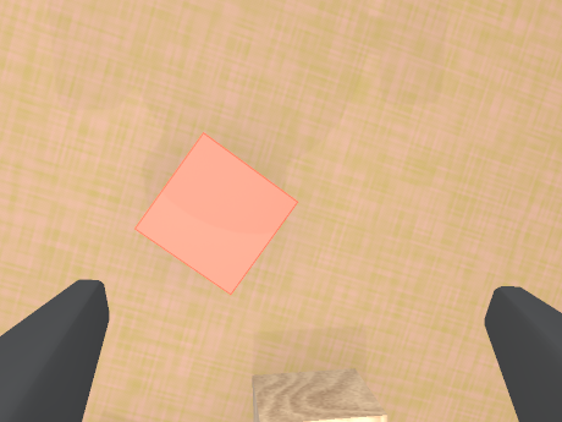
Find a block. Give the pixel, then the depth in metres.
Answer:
(216, 214), 0.215 metres

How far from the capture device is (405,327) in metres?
0.28

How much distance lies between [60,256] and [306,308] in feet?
0.42

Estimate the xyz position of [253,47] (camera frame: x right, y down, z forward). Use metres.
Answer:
(-0.014, -0.081, 0.259)

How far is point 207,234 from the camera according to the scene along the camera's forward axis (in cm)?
21.5

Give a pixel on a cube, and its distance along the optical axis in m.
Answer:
(317, 414), 0.227 m

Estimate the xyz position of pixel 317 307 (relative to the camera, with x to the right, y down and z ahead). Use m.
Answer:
(0.019, 0.051, 0.274)

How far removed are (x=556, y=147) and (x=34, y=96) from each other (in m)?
0.27

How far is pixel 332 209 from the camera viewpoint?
27.1cm

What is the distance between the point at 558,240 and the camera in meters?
0.29

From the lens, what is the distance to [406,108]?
271mm

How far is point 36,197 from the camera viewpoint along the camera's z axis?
0.25 metres

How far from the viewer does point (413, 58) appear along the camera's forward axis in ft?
0.89

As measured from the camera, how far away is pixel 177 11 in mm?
254
